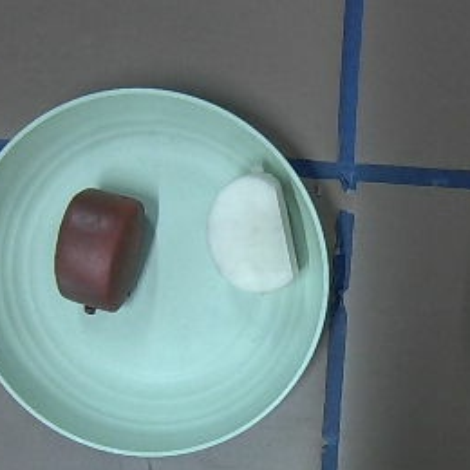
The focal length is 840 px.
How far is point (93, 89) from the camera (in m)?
0.467
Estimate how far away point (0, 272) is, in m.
0.471
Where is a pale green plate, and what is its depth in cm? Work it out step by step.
Position in the image: (167, 376)
Endpoints: (144, 89), (144, 454)
Span in the image = 454 - 89 = 365 px
True span ≈ 19.9 cm
Depth = focal length * true span / span in the image = 840 * 19.9 / 365 = 45.8 cm
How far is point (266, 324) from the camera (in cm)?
48.1
